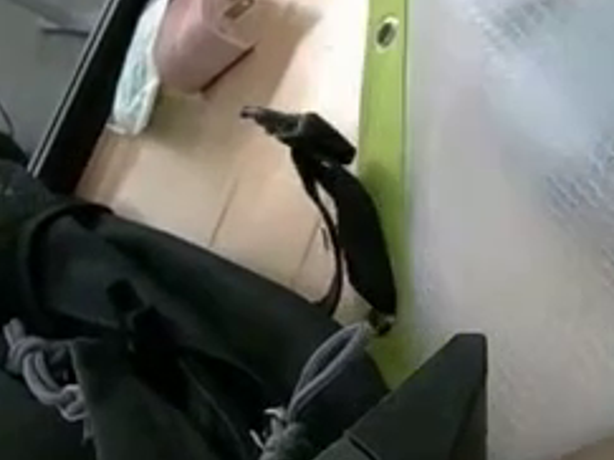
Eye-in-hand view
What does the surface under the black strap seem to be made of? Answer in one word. Wood
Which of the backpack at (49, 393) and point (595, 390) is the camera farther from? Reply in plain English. That would be the backpack at (49, 393).
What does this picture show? A black fabric bag with knotted grey cords and a black strap lies on a light wooden surface, next to a green-edged strip and some translucent plastic wrapping.
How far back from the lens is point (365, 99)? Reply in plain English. Somewhere near 29.3 centimeters.
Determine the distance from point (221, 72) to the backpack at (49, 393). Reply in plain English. That's roughly 16.9 centimeters.
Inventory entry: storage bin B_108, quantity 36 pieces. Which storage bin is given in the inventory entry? Bin B_108
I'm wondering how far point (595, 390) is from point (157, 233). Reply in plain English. Around 18.0 centimeters, point to point.
